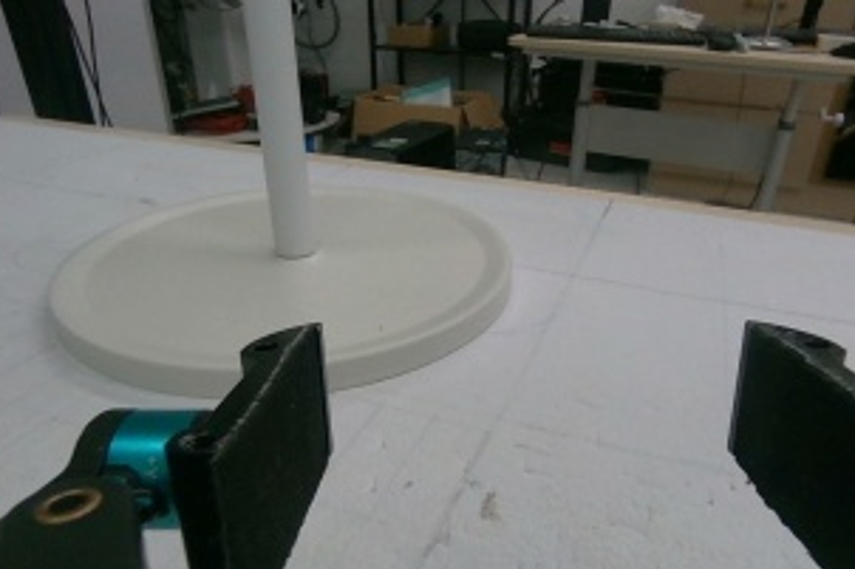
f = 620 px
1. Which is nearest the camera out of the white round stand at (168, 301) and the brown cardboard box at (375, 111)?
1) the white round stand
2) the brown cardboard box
1) the white round stand
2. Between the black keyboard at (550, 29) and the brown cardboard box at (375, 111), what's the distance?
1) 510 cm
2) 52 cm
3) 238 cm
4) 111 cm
4) 111 cm
